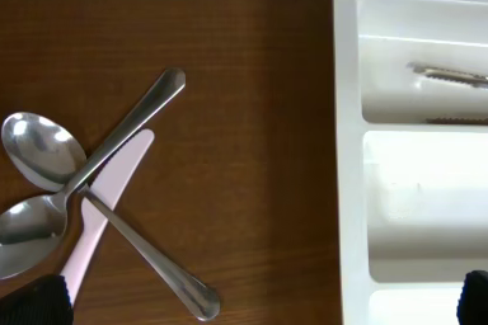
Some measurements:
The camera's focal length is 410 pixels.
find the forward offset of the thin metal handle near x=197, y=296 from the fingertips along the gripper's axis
The thin metal handle near x=197, y=296: 14 cm.
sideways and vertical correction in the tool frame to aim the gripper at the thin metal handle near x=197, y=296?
Move 5 cm to the left and 14 cm down.
